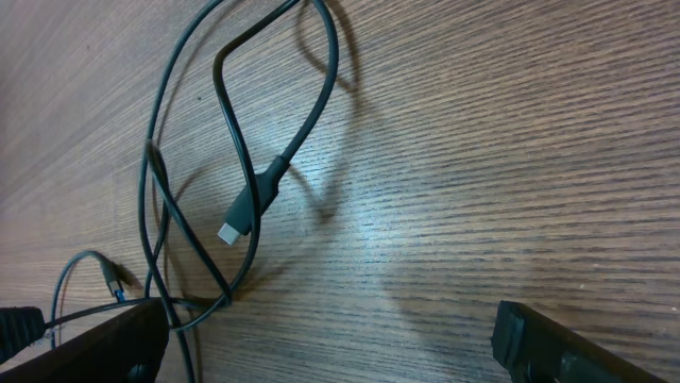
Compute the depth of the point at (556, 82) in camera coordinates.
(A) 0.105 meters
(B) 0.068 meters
A
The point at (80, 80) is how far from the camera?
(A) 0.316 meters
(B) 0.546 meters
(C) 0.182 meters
A
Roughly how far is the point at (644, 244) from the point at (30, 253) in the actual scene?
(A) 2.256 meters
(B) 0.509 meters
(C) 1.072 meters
B
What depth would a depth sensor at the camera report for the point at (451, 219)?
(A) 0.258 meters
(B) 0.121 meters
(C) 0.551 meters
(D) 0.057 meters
B
